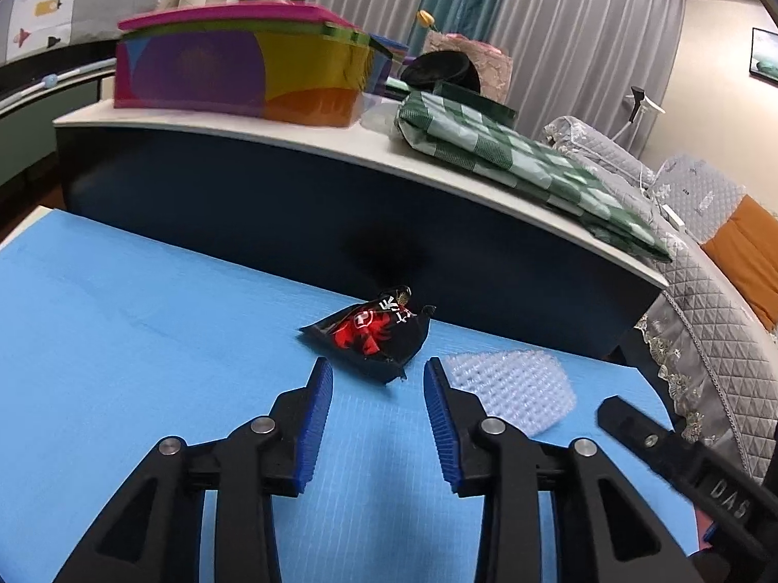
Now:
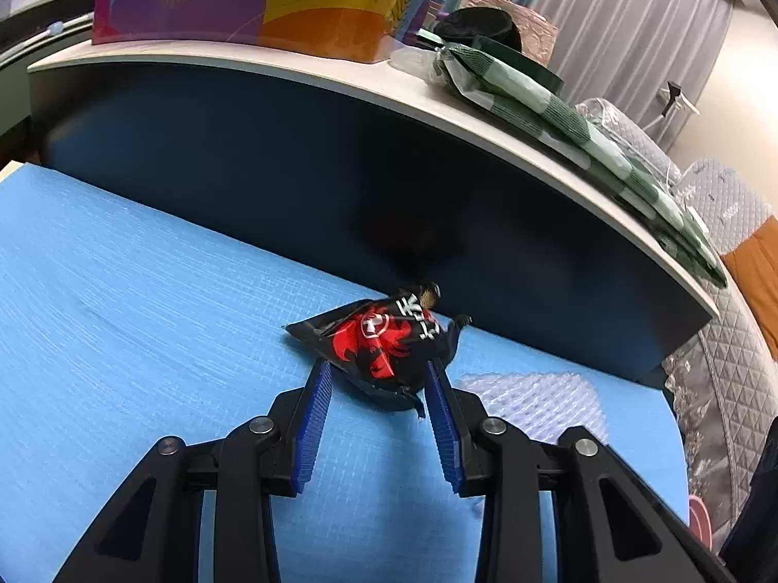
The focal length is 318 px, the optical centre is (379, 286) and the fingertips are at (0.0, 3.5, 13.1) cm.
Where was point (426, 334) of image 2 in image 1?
[401, 319]
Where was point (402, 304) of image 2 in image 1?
[383, 304]
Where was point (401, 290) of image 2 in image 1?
[382, 294]
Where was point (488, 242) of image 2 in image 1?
[445, 250]
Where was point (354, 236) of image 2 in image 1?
[346, 258]
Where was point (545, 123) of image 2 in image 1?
[477, 157]
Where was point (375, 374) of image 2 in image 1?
[365, 351]
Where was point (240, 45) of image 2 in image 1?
[246, 118]
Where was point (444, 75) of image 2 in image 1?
[401, 132]
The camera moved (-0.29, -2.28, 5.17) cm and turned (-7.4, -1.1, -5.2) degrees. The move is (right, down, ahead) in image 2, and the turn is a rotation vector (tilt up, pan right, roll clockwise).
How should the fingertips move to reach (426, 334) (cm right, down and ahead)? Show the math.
In image 1: (401, 319)
Lens distortion: small
Without the rotation = (401, 319) rotated by (7.4, 1.1, 5.2) degrees = (406, 280)
Shift in y = 280 - 334 = -54 px
Pixels from centre = 280 - 286 = -6 px
Depth = (focal length * move down - pixels from centre * move ahead) / shift = (318 * (-2.28) - (-6) * 5.17) / (-54) = (-725.04 - (-31.02)) / (-54) = -694.02 / (-54) = 12.9 cm
Right of the camera = (x - centre x) * depth / focal length = (426 - 379) * 12.9 / 318 = 1.9 cm
Down from the camera = (y - centre y) * depth / focal length = (334 - 286) * 12.9 / 318 = 1.9 cm
Offset = (right, down, depth) - fingertips = (1.9, 1.9, 12.9) - (0.0, 3.5, 13.1) = (1.9, -1.6, -0.2) cm
Between the fingers? maybe
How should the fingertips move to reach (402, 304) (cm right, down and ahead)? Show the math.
In image 1: (383, 304)
Lens distortion: small
Without the rotation = (383, 304) rotated by (7.4, 1.1, 5.2) degrees = (389, 263)
Shift in y = 263 - 304 = -41 px
Pixels from centre = 263 - 286 = -23 px
Depth = (focal length * move down - pixels from centre * move ahead) / shift = (318 * (-2.28) - (-23) * 5.17) / (-41) = (-725.04 - (-118.91)) / (-41) = -606.13 / (-41) = 14.8 cm
Right of the camera = (x - centre x) * depth / focal length = (402 - 379) * 14.8 / 318 = 1.1 cm
Down from the camera = (y - centre y) * depth / focal length = (304 - 286) * 14.8 / 318 = 0.8 cm
Offset = (right, down, depth) - fingertips = (1.1, 0.8, 14.8) - (0.0, 3.5, 13.1) = (1.1, -2.7, 1.7) cm
Between the fingers? no
